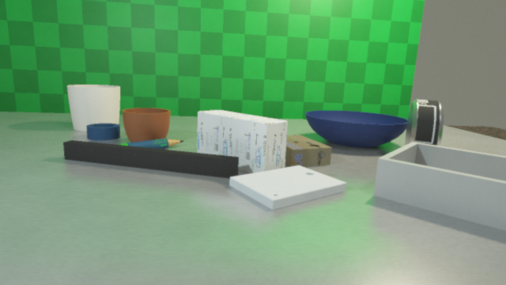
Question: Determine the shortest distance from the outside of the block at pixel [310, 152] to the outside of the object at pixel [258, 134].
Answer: approx. 2 cm

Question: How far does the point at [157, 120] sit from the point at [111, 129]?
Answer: approx. 9 cm

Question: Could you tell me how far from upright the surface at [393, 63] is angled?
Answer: approx. 0 deg

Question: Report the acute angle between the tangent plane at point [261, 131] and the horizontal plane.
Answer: approx. 90 deg

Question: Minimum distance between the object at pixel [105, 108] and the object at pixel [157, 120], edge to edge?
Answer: approx. 9 cm

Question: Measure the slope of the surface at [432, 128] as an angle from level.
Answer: approx. 76 deg

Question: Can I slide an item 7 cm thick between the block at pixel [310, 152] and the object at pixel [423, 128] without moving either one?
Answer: yes

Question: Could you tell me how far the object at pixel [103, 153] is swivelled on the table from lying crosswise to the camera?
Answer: approx. 13 deg

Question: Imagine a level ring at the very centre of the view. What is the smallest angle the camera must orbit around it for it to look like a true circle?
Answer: approx. 78 deg

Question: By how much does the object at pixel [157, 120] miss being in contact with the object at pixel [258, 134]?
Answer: approx. 8 cm

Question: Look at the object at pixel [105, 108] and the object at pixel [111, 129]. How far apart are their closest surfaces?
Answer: approx. 3 cm

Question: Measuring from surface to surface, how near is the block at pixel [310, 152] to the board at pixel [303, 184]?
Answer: approx. 2 cm

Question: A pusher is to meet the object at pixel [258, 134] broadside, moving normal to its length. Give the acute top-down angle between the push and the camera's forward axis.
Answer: approx. 42 deg

